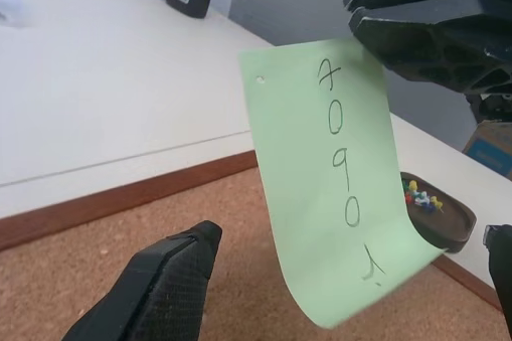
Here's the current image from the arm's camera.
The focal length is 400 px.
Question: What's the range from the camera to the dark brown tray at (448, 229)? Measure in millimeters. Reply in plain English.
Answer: The dark brown tray at (448, 229) lies at roughly 347 mm from the camera.

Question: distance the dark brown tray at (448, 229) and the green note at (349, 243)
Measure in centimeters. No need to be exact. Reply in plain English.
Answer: The Euclidean distance from the dark brown tray at (448, 229) to the green note at (349, 243) measures 24 cm.

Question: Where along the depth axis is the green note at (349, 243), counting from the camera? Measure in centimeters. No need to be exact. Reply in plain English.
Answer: The green note at (349, 243) appears at a camera distance of 13 cm.

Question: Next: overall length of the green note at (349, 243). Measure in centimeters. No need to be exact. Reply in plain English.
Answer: Tip to tip, the green note at (349, 243) measures about 8 cm.

